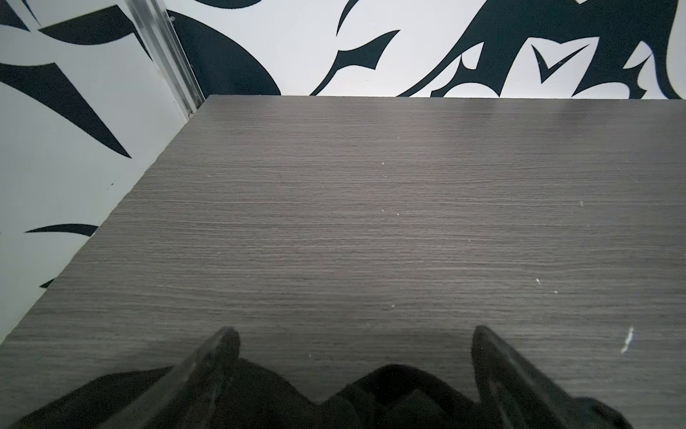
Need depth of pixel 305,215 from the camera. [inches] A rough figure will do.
9 in
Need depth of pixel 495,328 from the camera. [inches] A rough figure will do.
7 in
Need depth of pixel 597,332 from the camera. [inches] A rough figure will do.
7 in
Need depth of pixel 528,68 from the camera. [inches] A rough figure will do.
15 in
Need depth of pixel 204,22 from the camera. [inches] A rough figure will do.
14 in
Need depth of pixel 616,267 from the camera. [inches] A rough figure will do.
8 in
